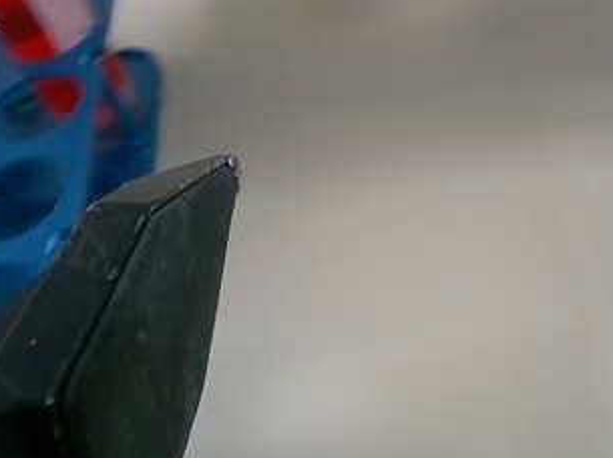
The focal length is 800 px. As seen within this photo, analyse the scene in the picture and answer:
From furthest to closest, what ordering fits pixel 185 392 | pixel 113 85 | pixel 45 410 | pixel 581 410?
pixel 113 85, pixel 581 410, pixel 185 392, pixel 45 410

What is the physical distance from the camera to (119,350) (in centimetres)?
7.1

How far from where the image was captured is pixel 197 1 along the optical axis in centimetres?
32.4

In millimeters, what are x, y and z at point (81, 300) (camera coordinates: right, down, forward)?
(-18, 6, 70)

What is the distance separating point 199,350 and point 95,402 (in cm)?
2.4

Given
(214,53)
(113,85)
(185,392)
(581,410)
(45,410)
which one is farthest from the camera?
(214,53)

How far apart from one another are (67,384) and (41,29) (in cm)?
20.1

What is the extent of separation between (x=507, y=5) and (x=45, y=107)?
16.2cm

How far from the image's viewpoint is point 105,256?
7.4cm

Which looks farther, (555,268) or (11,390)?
(555,268)

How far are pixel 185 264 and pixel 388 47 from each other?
0.699 ft

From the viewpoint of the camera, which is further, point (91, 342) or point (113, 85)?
point (113, 85)

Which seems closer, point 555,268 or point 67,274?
point 67,274

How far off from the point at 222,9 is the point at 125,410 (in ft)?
0.878

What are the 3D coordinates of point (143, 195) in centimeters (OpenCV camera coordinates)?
(-1.6, -0.4, 8.4)

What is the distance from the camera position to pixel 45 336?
67 mm

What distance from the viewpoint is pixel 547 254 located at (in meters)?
0.216

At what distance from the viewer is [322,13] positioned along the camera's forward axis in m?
0.304

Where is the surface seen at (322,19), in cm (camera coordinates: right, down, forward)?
(0.6, -8.1, 30.1)

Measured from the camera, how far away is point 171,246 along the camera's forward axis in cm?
8.2

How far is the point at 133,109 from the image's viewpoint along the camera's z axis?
0.874 ft

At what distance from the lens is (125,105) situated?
26.1 centimetres

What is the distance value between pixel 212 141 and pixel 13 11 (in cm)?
7.3
